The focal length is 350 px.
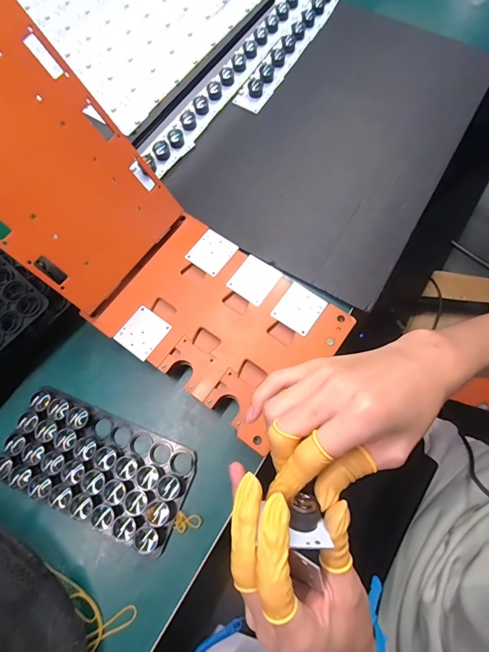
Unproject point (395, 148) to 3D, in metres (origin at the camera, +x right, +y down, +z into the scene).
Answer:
(0.209, -0.246, 0.480)

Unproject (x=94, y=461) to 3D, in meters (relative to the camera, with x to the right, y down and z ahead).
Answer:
(-0.150, 0.135, 0.344)

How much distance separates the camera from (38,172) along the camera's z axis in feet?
1.010

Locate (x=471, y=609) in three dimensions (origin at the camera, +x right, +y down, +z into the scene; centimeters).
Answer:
(21.4, 26.7, 32.7)

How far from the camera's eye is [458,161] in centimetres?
116.2

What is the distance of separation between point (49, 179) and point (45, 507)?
0.311 metres

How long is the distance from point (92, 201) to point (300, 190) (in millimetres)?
262

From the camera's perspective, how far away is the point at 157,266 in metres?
0.393

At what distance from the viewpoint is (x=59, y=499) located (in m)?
0.334

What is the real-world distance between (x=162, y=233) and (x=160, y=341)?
0.123m

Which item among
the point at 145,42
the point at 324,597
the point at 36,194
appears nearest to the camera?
the point at 324,597

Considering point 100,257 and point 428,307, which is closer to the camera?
point 100,257

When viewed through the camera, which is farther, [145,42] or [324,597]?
[145,42]

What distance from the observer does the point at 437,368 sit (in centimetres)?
24.3

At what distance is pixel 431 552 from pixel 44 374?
1.630 feet

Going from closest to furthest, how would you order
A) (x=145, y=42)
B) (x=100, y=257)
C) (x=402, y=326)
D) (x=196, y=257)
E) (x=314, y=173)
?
(x=100, y=257)
(x=196, y=257)
(x=314, y=173)
(x=145, y=42)
(x=402, y=326)

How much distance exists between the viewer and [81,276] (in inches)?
13.81

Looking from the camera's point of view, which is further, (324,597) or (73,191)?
(73,191)

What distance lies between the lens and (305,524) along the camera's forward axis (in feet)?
0.708

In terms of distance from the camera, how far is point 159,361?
0.358 meters

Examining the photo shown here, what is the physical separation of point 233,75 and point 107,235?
0.341 metres

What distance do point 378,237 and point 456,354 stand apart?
221 millimetres

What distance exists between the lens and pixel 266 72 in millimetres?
502
